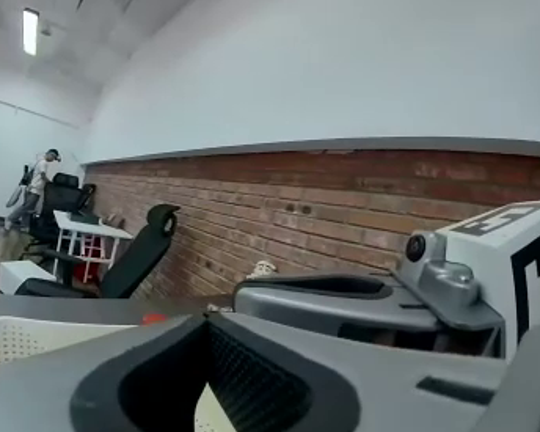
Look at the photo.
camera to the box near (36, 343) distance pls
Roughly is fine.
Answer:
The camera is 0.21 m from the box near (36, 343).
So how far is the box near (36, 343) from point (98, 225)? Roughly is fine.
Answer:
roughly 1.88 m
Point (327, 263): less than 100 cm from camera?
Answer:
yes
